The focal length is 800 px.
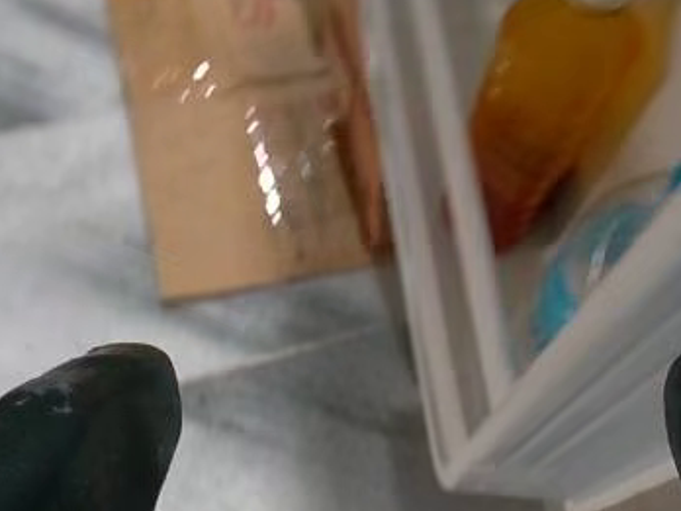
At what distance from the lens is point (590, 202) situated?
0.39 m

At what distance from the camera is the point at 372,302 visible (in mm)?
771

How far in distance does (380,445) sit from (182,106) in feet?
1.36

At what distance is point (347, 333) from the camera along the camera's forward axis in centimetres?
75.5

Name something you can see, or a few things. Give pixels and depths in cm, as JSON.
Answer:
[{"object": "orange bottle", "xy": [566, 85], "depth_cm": 33.7}]

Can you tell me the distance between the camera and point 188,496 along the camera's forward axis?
67.5 cm

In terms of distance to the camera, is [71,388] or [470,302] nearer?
[71,388]

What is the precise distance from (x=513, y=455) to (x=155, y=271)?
520mm

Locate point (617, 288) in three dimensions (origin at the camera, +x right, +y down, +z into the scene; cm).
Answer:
(7.0, 0.8, 19.8)

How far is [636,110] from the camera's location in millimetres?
349

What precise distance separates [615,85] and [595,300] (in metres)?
0.16

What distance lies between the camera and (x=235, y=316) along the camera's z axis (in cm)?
75.9

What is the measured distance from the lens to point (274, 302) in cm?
76.7

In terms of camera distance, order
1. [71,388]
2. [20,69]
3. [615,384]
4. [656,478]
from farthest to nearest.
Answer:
[20,69] → [656,478] → [615,384] → [71,388]

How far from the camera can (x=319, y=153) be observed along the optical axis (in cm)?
84.3

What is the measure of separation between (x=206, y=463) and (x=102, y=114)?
0.39 metres

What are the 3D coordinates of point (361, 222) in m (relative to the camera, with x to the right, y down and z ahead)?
(0.021, -0.032, 0.806)

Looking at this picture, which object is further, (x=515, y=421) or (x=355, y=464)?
(x=355, y=464)
